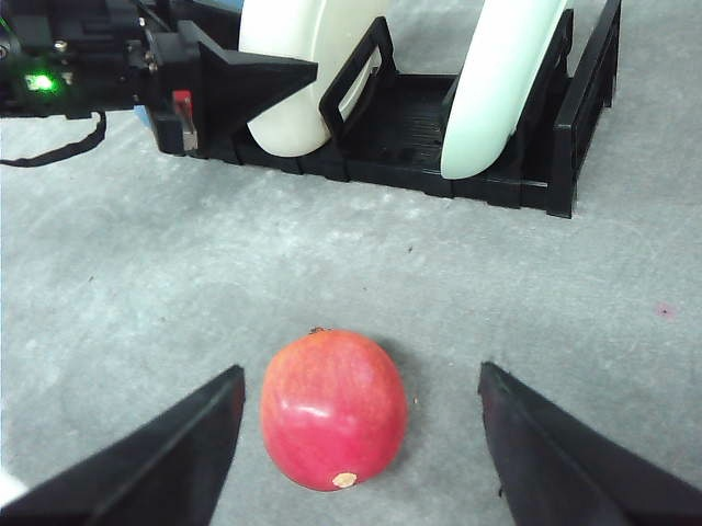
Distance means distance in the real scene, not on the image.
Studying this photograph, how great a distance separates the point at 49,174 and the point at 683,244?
62.9 cm

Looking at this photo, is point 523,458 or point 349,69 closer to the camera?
point 523,458

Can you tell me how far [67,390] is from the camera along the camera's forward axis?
1.264 ft

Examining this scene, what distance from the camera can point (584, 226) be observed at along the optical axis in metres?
0.314

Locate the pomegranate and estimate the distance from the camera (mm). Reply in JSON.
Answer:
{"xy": [335, 408], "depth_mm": 228}

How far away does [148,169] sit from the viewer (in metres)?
0.518

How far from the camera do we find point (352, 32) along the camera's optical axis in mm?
352

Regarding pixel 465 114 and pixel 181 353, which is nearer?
pixel 465 114

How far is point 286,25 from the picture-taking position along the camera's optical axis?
0.280 m

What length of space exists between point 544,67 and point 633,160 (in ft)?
0.304

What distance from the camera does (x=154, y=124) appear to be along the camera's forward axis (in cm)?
28.2

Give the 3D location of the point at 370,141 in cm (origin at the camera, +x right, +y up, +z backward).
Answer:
(0.8, 10.1, -41.9)

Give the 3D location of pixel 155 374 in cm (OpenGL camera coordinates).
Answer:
(-15.0, -8.3, -36.5)

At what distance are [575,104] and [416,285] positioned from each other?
14.2cm

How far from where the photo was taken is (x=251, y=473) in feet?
0.977

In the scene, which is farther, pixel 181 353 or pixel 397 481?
pixel 181 353

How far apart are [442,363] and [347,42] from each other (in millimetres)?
229

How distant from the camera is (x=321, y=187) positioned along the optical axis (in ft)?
1.362
